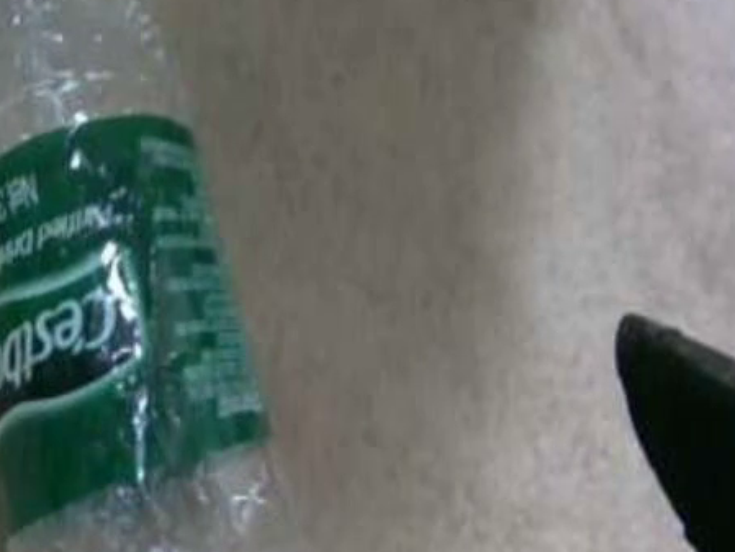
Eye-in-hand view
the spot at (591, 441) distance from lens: 11.9 inches
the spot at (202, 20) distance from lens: 10.3 inches
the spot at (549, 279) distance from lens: 12.5 inches
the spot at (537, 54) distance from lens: 14.3 inches
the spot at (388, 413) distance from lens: 10.0 inches
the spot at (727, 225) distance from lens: 15.9 inches
